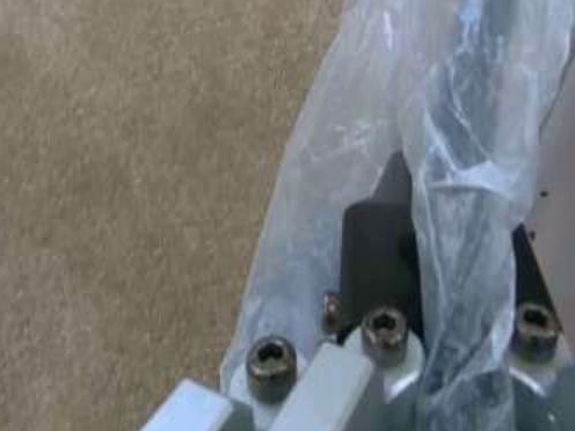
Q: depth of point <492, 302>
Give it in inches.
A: 3.8 in.
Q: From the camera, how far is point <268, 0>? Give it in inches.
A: 17.2 in.
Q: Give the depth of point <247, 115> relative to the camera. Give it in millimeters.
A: 408 mm.
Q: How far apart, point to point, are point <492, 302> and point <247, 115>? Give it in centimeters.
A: 32.3 cm.
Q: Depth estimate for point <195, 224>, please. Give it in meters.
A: 0.384 m.
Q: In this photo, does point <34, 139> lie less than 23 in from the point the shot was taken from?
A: Yes.
